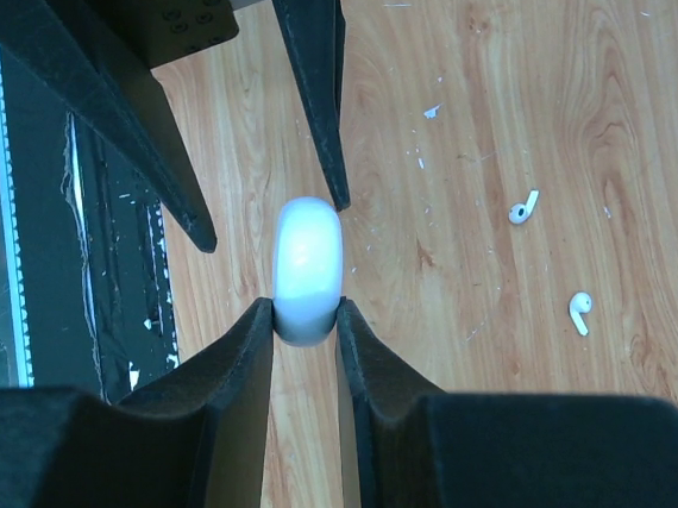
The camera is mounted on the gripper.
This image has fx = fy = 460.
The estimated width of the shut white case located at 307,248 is 20 millimetres.
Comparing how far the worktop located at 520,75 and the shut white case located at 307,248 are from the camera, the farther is the worktop.
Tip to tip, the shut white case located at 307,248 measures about 46 millimetres.
